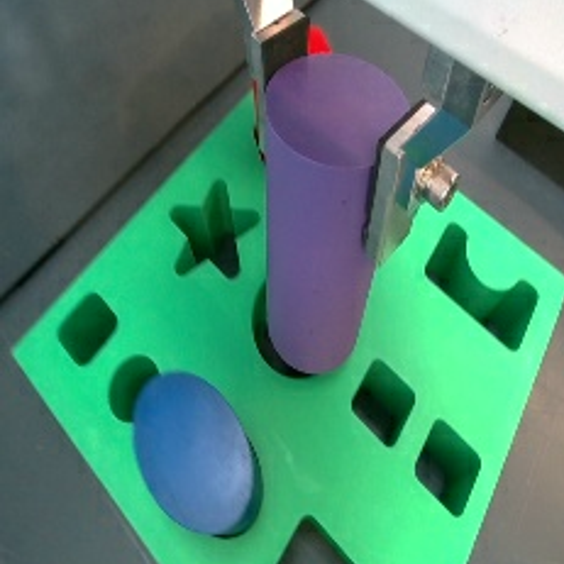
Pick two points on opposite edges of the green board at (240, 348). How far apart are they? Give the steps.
Actual size ≈ 24.1 cm
Edge pixels: (81, 276), (501, 467)
Apparent size = √((501 − 81)² + (467 − 276)²) = 461 px
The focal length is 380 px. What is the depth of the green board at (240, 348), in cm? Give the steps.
Distance = focal length × actual size / apparent size = 380 × 24.1 / 461 = 19.9 cm
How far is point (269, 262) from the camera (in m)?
0.172
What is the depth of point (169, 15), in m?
0.311
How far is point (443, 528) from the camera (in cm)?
18.0
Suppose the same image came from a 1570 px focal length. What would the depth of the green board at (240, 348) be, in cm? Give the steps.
Distance = focal length × actual size / apparent size = 1570 × 24.1 / 461 = 82.1 cm
